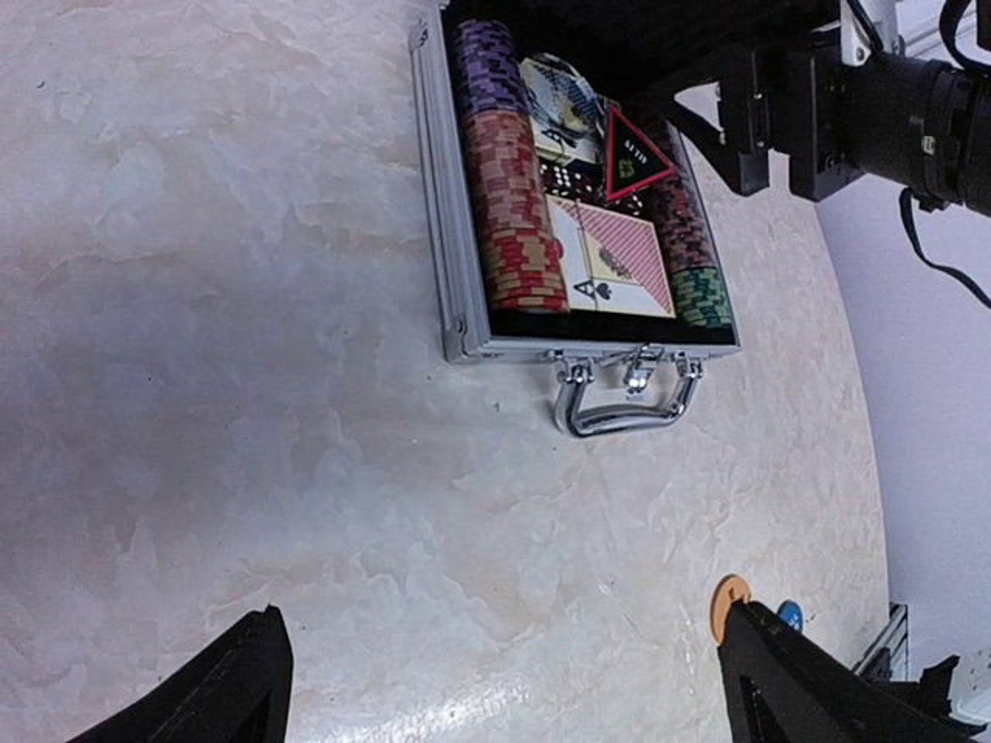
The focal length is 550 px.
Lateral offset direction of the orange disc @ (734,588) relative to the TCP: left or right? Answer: Right.
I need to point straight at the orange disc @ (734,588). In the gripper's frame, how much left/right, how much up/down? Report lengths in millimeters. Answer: You'd move 160 millimeters right and 188 millimeters down.
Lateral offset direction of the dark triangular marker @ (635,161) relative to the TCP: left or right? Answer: Right.
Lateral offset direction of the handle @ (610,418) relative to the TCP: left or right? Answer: Right.
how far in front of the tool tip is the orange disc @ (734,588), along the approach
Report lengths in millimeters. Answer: 167 millimeters forward.
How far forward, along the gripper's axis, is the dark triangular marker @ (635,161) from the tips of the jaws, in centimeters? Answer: Looks like 28.7 centimeters.
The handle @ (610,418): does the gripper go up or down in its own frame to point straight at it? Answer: Go down.
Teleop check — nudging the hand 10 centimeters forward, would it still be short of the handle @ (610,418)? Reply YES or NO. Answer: YES
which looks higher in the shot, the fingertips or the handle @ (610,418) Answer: In the shot, the handle @ (610,418) appears higher than the fingertips.
